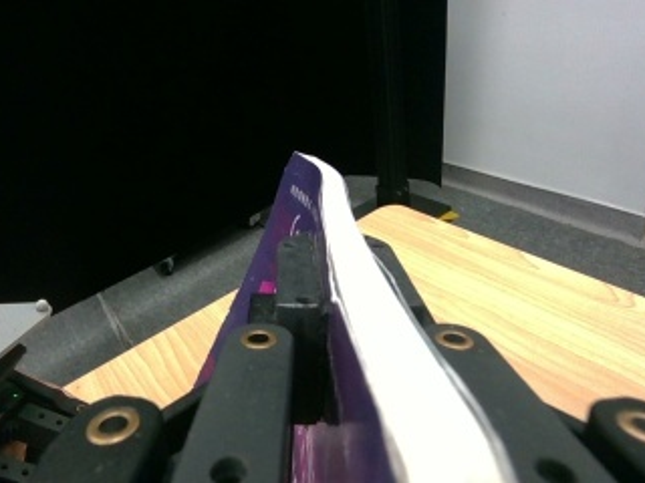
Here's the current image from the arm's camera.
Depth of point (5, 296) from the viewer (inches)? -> 45.4in
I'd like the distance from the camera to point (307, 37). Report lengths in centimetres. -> 143.3cm
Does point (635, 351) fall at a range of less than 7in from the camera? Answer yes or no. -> no
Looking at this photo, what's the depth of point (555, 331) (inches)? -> 15.0in
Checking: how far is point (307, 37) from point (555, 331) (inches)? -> 51.7in
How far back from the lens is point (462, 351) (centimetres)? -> 6.9cm
